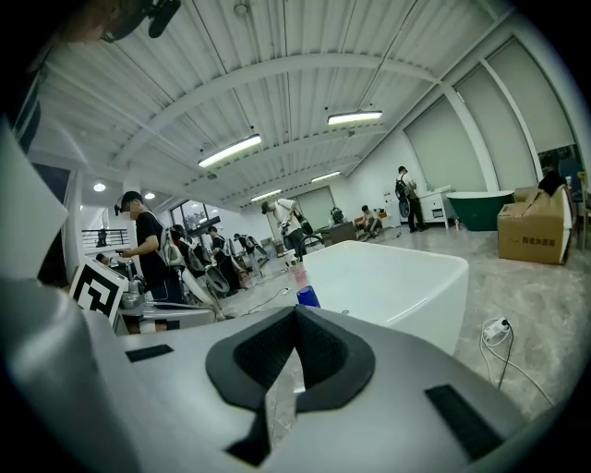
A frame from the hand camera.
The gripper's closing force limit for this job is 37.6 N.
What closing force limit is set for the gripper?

The gripper's closing force limit is 37.6 N.

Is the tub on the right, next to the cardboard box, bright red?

No, it's dark green.

Determine the distance from point (254, 143) to the spot seen at (307, 297). (in m) Round it.

Approx. 2.5 metres

Checking: how far is the spot seen at (307, 297) from my camera right now (m)? Round it.

Approx. 0.3 metres

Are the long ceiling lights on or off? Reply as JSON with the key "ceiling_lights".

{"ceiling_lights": "on"}

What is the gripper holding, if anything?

The gripper isn't holding anything.

